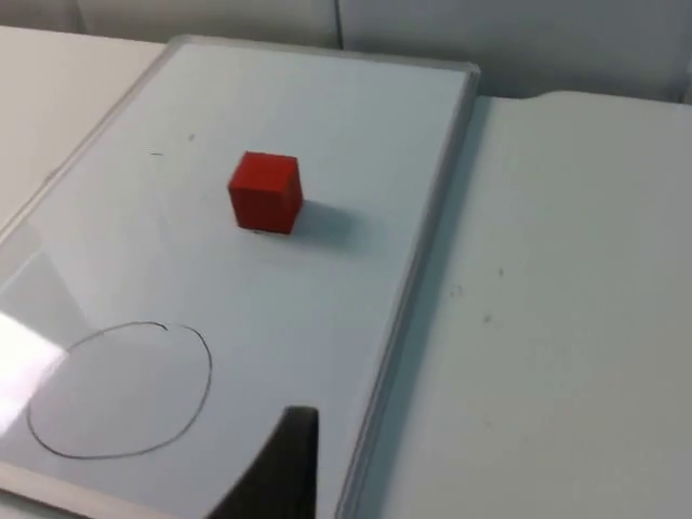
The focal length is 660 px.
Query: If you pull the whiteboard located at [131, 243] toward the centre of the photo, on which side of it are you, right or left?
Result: right
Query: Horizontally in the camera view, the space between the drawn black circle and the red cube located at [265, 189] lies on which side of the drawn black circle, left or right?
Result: right
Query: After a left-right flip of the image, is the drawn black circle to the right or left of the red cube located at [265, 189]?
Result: right
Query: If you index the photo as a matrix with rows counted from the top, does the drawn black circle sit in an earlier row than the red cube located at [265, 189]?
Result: no
